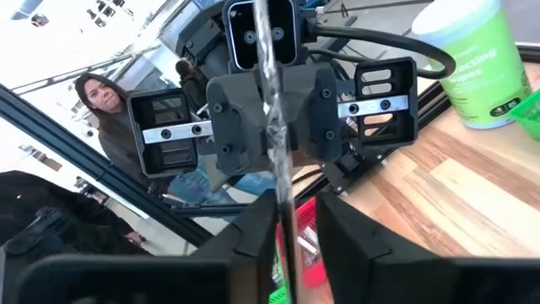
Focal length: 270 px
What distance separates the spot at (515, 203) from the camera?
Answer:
Approximately 14.5 inches.
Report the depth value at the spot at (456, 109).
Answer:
Approximately 18.8 inches.
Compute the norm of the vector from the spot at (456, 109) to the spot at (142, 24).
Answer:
Roughly 182.1 inches.
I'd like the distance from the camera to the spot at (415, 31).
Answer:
16.5 inches or so.
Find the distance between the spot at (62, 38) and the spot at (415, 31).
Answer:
My estimate is 177.1 inches.
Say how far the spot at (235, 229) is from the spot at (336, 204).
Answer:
Roughly 1.4 inches.
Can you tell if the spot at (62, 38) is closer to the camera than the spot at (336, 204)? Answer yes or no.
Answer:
No
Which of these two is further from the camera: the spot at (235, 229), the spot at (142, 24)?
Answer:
Probably the spot at (142, 24).
